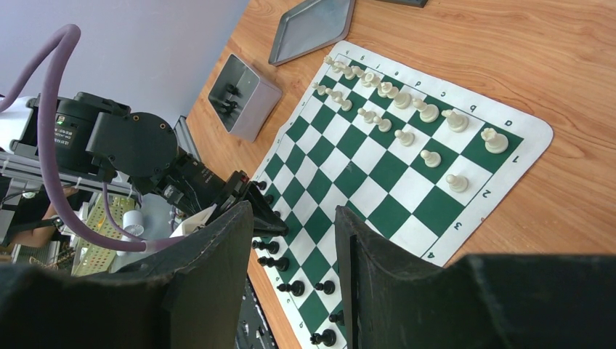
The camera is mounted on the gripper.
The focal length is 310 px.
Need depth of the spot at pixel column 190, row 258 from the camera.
8.3cm
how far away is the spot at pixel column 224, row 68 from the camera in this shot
67.0cm
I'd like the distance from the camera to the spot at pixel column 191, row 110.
89.0cm
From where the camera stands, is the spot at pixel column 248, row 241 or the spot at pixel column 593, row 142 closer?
the spot at pixel column 248, row 241
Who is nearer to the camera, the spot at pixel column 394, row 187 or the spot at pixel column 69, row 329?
the spot at pixel column 69, row 329
